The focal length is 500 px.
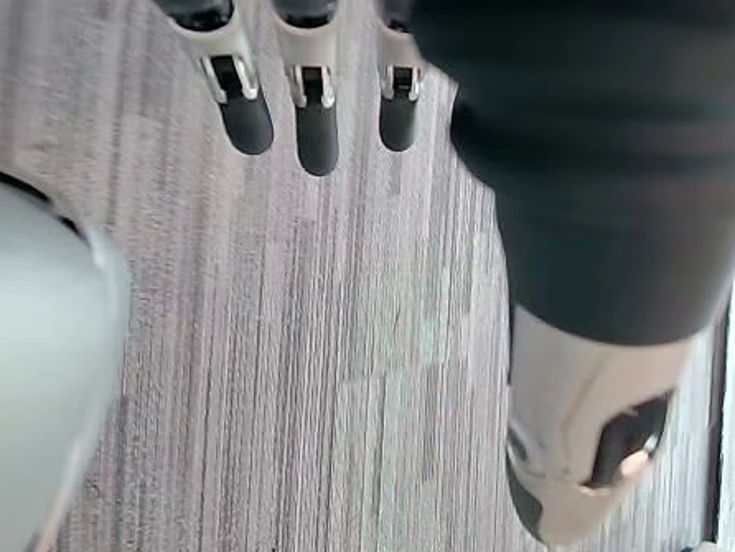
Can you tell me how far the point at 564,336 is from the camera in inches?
2.72

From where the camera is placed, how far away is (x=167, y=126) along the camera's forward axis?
559 mm

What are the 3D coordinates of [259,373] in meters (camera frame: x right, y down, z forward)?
(-0.141, 0.128, 0.673)

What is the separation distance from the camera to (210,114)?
0.590 metres

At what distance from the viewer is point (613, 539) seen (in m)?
1.419

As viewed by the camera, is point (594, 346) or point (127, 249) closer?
point (594, 346)

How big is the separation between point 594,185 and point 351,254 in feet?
2.287

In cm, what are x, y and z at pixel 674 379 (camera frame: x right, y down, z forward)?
(4.6, 1.5, 7.2)

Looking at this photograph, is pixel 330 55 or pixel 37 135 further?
pixel 37 135

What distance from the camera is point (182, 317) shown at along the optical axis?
1.959 feet

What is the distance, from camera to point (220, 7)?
115 mm

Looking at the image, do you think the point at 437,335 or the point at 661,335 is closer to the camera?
the point at 661,335

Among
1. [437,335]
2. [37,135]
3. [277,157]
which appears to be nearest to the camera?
[37,135]

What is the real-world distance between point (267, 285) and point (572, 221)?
629 mm

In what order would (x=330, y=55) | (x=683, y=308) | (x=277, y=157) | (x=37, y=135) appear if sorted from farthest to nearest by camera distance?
(x=277, y=157) > (x=37, y=135) > (x=330, y=55) > (x=683, y=308)

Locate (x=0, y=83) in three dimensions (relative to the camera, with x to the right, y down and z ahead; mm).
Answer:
(-324, -172, 462)

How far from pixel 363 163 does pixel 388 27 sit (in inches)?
24.63

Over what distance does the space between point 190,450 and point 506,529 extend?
0.745 m

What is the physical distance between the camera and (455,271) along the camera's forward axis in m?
0.892

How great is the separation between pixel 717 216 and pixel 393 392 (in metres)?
0.797

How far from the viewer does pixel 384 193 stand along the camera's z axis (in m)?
0.778

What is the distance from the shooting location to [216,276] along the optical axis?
620 millimetres
